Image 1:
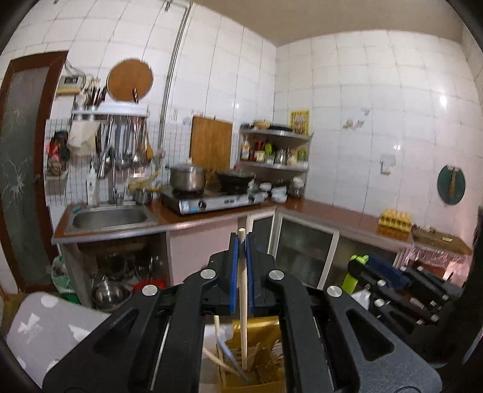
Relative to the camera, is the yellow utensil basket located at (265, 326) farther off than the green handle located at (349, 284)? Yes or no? yes
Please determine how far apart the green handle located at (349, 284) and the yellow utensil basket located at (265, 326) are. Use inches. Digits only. 4.8
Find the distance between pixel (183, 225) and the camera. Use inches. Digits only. 37.1
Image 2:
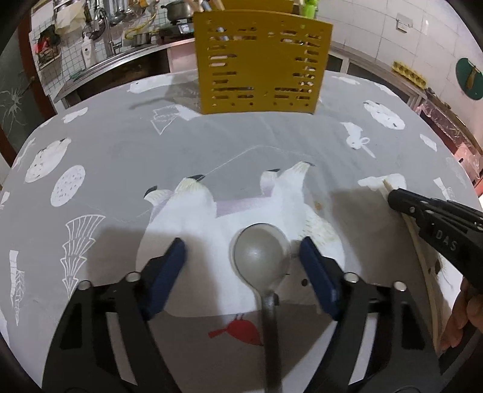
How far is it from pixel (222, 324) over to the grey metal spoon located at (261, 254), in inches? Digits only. 2.0
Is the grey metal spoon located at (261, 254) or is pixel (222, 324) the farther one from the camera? grey metal spoon located at (261, 254)
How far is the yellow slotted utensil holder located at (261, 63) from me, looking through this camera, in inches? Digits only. 6.6
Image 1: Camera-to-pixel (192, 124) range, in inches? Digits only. 58.2
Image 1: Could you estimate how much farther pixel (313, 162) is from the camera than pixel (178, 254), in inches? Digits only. 32.9
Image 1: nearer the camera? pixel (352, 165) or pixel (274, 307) pixel (274, 307)
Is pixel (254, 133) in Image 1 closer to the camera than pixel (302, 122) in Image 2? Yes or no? no
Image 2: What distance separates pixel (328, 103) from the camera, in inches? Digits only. 9.6
